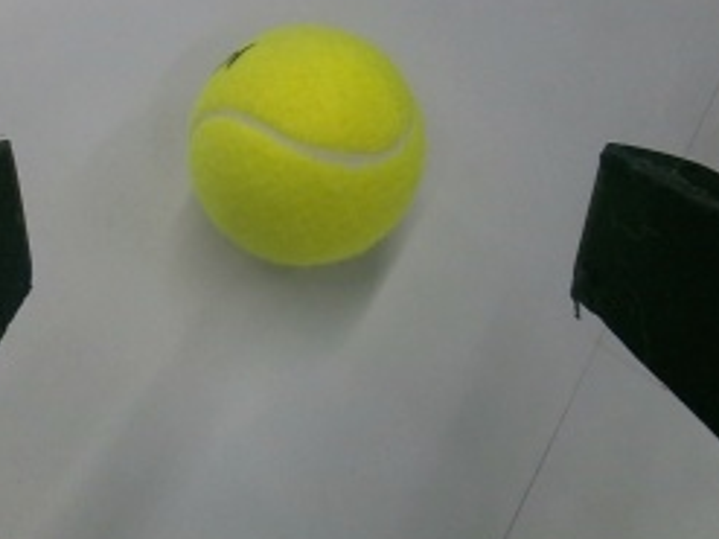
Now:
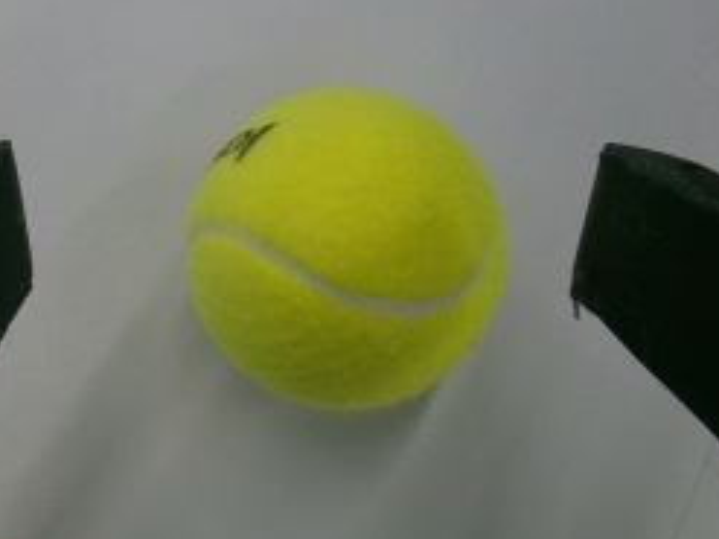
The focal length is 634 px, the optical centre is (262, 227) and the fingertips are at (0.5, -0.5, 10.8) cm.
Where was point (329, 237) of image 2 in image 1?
[292, 104]
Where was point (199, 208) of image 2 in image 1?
[199, 105]
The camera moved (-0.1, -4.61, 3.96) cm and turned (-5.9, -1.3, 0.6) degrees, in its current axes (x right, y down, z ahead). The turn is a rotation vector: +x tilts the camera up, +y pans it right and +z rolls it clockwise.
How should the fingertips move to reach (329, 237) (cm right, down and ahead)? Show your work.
In image 1: (292, 104)
Lens distortion: small
With the camera's turn undone = (292, 104) rotated by (5.9, 1.3, -0.6) degrees = (306, 34)
Disparity in y = 34 − 237 = -203 px
Pixels from centre = 34 − 227 = -193 px
Depth = (focal length × move down − pixels from centre × move ahead) ÷ disparity = (634 × (-4.61) − (-193) × 3.96) ÷ (-203) = (-2922.74 − (-764.28)) ÷ (-203) = -2158.46 ÷ (-203) = 10.6 cm
Right of the camera = (x − centre x) × depth ÷ focal length = (329 − 262) × 10.6 ÷ 634 = 1.1 cm
Down from the camera = (y − centre y) × depth ÷ focal length = (237 − 227) × 10.6 ÷ 634 = 0.2 cm
Offset = (right, down, depth) − fingertips = (1.1, 0.2, 10.6) − (0.5, -0.5, 10.8) = (0.6, 0.7, -0.2) cm
Is that point where the fingertips would close? yes
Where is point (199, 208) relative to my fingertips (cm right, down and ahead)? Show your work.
In image 1: (199, 105)
Lens distortion: small
With the camera's turn undone = (199, 105) rotated by (5.9, 1.3, -0.6) degrees = (210, 37)
Disparity in y = 37 − 208 = -171 px
Pixels from centre = 37 − 227 = -190 px
Depth = (focal length × move down − pixels from centre × move ahead) ÷ disparity = (634 × (-4.61) − (-190) × 3.96) ÷ (-171) = (-2922.74 − (-752.4)) ÷ (-171) = -2170.34 ÷ (-171) = 12.7 cm
Right of the camera = (x − centre x) × depth ÷ focal length = (199 − 262) × 12.7 ÷ 634 = -1.3 cm
Down from the camera = (y − centre y) × depth ÷ focal length = (208 − 227) × 12.7 ÷ 634 = -0.4 cm
Offset = (right, down, depth) − fingertips = (-1.3, -0.4, 12.7) − (0.5, -0.5, 10.8) = (-1.8, 0.1, 1.9) cm
Is that point where the fingertips would close? no
